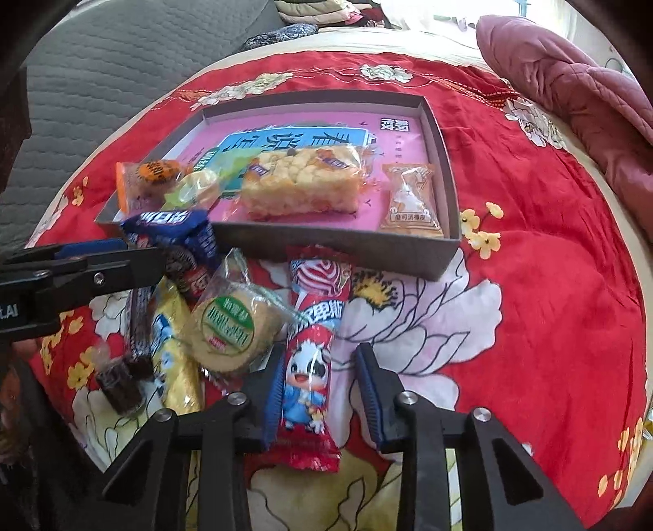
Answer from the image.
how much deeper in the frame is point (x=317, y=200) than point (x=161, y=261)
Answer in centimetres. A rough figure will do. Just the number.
4
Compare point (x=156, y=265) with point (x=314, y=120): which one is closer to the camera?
point (x=156, y=265)
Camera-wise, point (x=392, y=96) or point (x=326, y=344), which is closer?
point (x=326, y=344)
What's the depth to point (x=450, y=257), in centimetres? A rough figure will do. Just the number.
12
